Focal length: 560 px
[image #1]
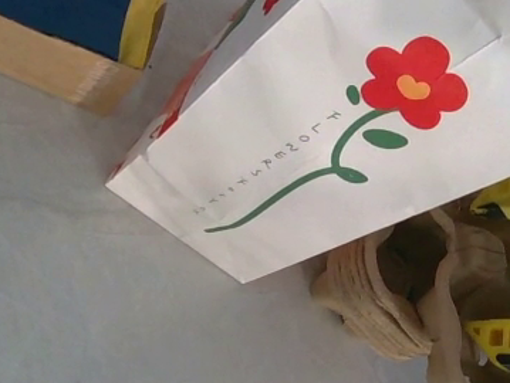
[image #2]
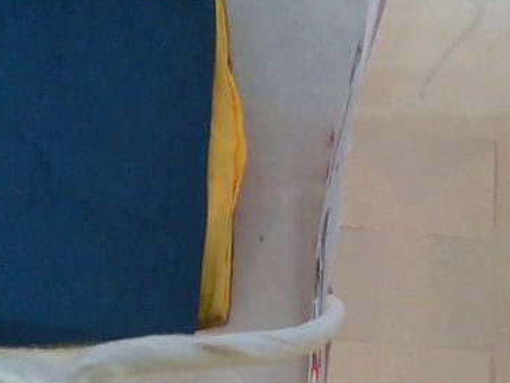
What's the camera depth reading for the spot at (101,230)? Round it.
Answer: 30 cm.
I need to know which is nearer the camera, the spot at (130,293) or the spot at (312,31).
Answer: The spot at (130,293).
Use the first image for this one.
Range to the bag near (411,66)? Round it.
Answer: 21 cm.
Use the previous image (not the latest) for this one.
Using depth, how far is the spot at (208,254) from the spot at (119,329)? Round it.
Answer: 7 cm.
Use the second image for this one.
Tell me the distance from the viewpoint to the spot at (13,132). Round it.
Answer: 31 cm.
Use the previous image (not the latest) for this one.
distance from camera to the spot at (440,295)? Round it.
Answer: 31 cm.
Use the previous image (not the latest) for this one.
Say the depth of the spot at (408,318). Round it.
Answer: 34 cm.
